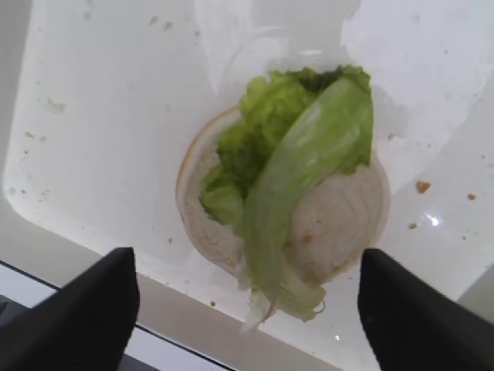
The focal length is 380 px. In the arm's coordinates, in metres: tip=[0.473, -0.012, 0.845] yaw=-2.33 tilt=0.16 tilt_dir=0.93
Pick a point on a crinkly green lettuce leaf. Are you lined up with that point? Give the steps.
Crinkly green lettuce leaf: at (297, 162)
Where the gripper would land: (260, 230)
Error right in the picture ≈ 0.013 m
Error up in the picture ≈ 0.027 m
Picture right, in the arm's axes = (cos(yaw), sin(yaw)) = (cos(-2.33), sin(-2.33)) = (-0.688, -0.725)
Picture up, in the arm's axes = (-sin(yaw), cos(yaw)) = (0.725, -0.688)
Move = error right × picture right + error up × picture up = 0.013 × (-0.688, -0.725) + 0.027 × (0.725, -0.688) = (0.011, -0.028) m
Target = tip + move = (0.473, -0.012) + (0.011, -0.028) = (0.484, -0.040) m
Length of the move = √(0.011² + (-0.028)²) = 0.030 m
Lined up (within 0.02 m)? 0.030 ≥ 0.02, so no
